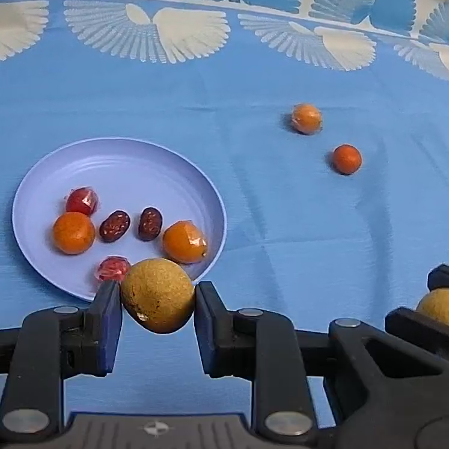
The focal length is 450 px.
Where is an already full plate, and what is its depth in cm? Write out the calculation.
Location: (174, 172)
Edge pixels: (14, 233), (218, 194)
Apparent span = √((218 - 14)² + (233 - 194)²) = 208 px
Physical span ≈ 20.0 cm
Depth = focal length · physical span / apparent span = 450 · 20.0 / 208 = 43.3 cm
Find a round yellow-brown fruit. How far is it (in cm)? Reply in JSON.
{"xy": [157, 303], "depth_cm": 13.3}
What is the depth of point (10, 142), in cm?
48.9
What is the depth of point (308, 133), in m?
0.56
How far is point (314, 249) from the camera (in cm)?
43.5
